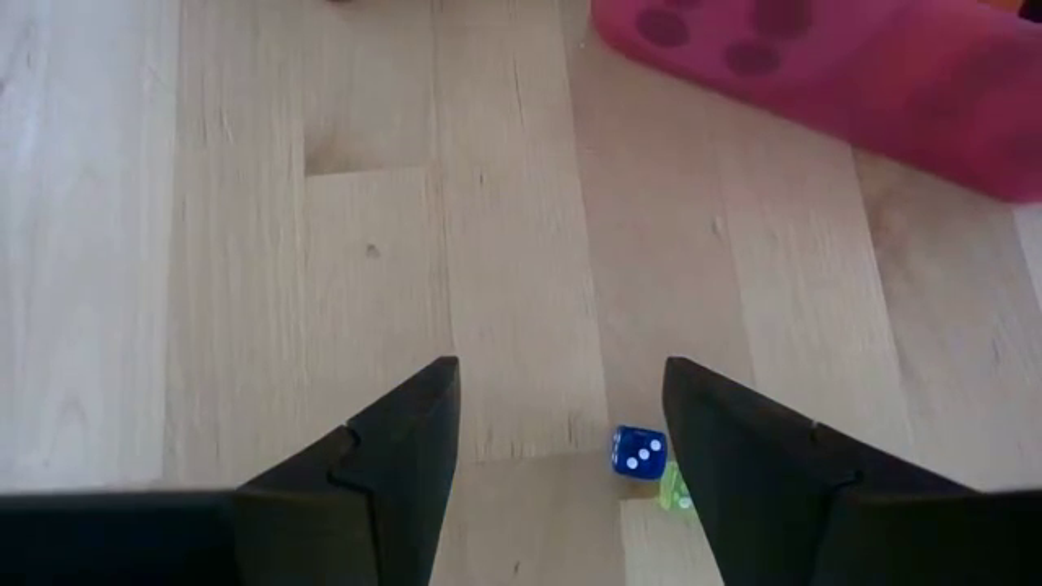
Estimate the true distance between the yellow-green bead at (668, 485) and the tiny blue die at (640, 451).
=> 0.015 m.
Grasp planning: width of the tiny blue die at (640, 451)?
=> 0.015 m.
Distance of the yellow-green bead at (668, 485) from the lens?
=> 0.155 m.
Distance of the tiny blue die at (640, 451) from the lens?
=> 0.151 m.
